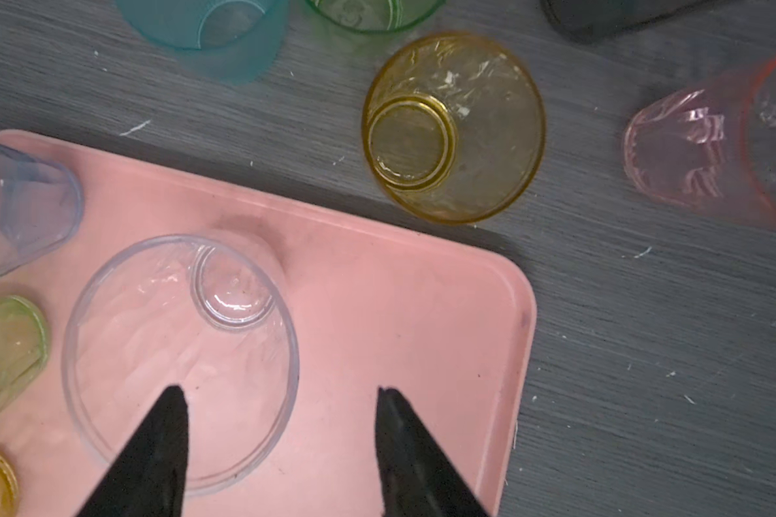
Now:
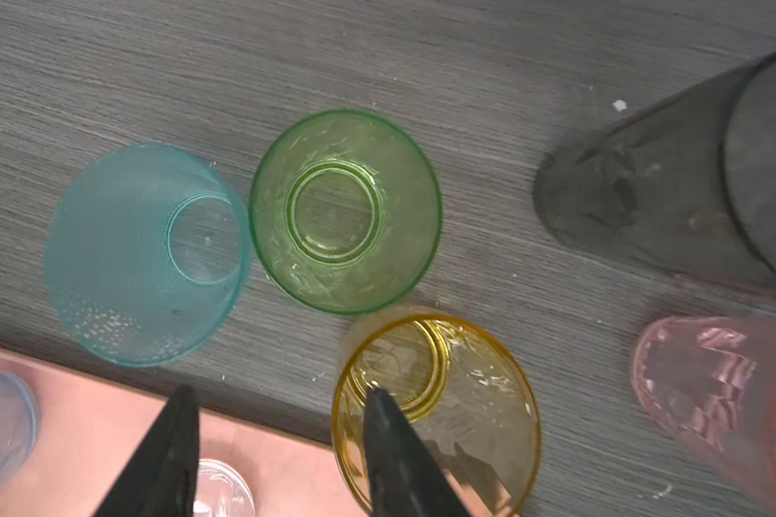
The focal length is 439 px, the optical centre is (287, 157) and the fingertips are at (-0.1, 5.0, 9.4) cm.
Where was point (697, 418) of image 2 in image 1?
[680, 182]
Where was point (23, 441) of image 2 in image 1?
[67, 219]
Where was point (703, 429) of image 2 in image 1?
[688, 187]
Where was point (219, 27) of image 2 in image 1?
out of view
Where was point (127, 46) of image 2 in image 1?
out of view
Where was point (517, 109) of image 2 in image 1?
out of view
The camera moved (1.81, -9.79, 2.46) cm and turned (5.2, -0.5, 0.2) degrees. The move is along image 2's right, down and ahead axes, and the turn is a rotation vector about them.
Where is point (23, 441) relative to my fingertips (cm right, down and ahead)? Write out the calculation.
Same point in image 1: (67, 219)
Lens distortion: small
Without the rotation = (67, 219) rotated by (-5.2, 0.5, -0.2) degrees = (68, 261)
Parallax in y = 261 - 441 = -180 px
Pixels from centre = 261 - 157 = 104 px
Depth = (focal length · move down - pixels from centre · move ahead) / parallax = (439 · (-9.79) - 104 · 2.46) / (-180) = (-4297.81 - 255.84) / (-180) = -4553.65 / (-180) = 25.3 cm
Right of the camera ≈ -15.2 cm
Down from the camera ≈ 15.4 cm
Offset = (right, down, depth) - fingertips = (-15.2, 15.4, 25.3) - (-0.1, 5.0, 9.4) = (-15.1, 10.4, 15.9) cm
Between the fingers? no
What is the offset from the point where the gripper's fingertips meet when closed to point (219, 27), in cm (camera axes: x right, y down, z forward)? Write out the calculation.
Same point in image 1: out of view, so can't triangulate
Depth ≈ 30.2 cm
Right of the camera ≈ -4.7 cm
Down from the camera ≈ -8.4 cm
Offset = (right, down, depth) - fingertips = (-4.7, -8.4, 30.2) - (-0.1, 5.0, 9.4) = (-4.6, -13.4, 20.8) cm
Between the fingers? no
